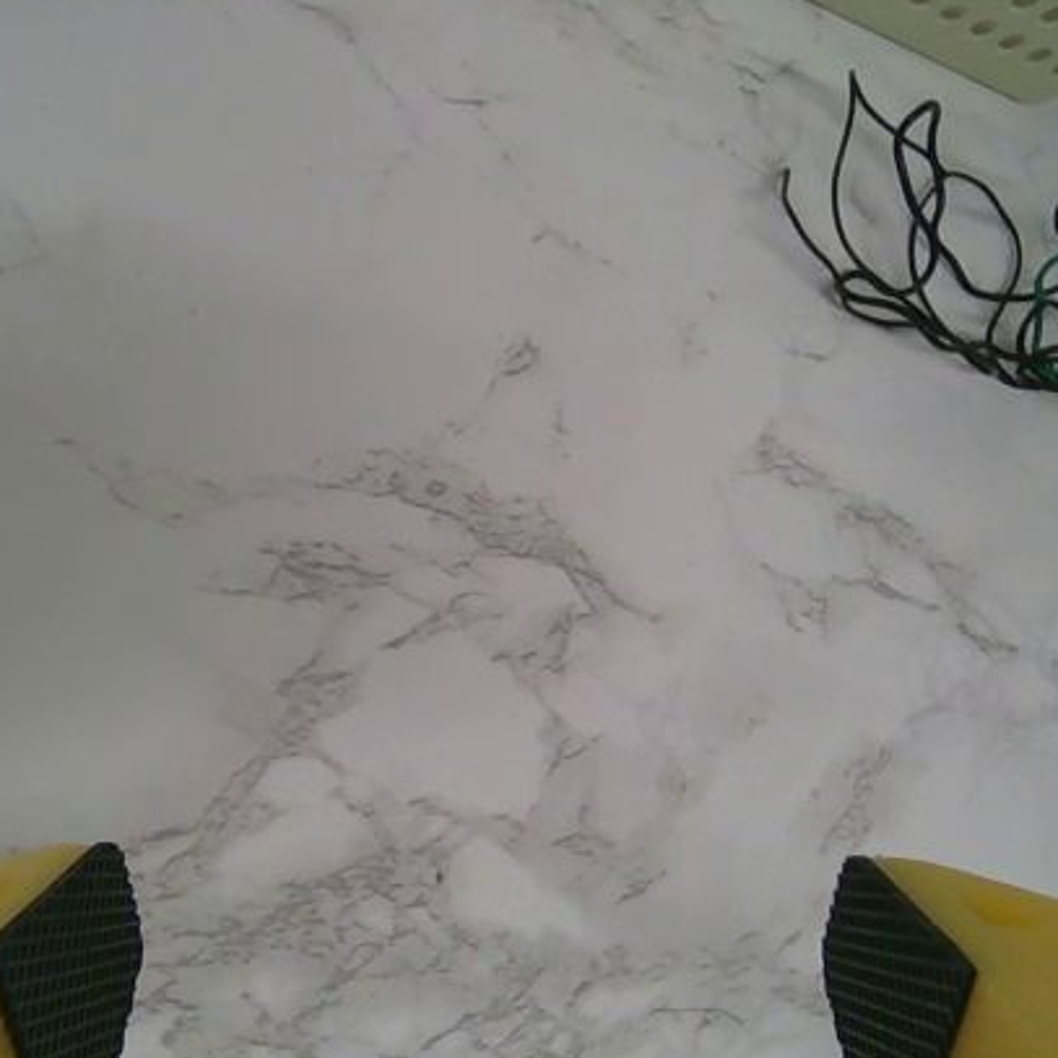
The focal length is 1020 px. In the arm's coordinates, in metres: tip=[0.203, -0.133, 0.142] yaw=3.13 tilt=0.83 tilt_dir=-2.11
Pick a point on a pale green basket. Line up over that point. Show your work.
Pale green basket: pixel (1030, 32)
Going straight down, the gripper lands at: (182, 831)
Offset right in the picture ~ 0.259 m
Offset up in the picture ~ 0.262 m
Picture right, in the arm's axes = (cos(yaw), sin(yaw)) = (cos(3.13), sin(3.13)) = (-1.000, 0.012)
Picture up, in the arm's axes = (-sin(yaw), cos(yaw)) = (-0.012, -1.000)
Move = offset right * picture right + offset up * picture up = 0.259 * (-1.000, 0.012) + 0.262 * (-0.012, -1.000) = (-0.262, -0.259) m
Target = tip + move = (0.203, -0.133) + (-0.262, -0.259) = (-0.059, -0.392) m
Distance to move = sqrt((-0.262)**2 + (-0.259)**2) = 0.368 m
Lined up before the move (within 0.02 m)? 0.368 >= 0.02, so no
